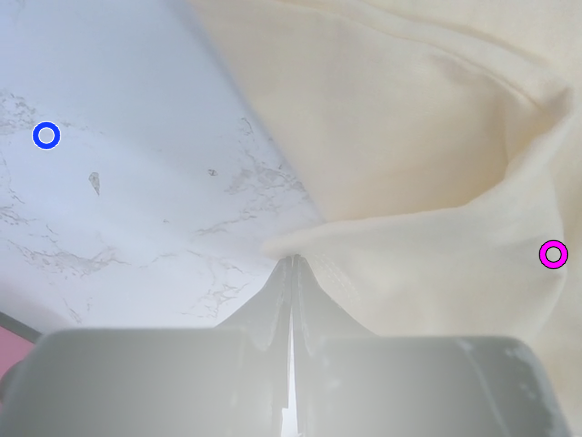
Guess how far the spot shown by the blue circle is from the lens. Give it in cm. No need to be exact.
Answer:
The spot shown by the blue circle sits about 16 cm away.
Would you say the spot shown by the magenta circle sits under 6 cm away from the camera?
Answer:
nope
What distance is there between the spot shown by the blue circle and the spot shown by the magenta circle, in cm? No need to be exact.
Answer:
I'd say 21 cm.
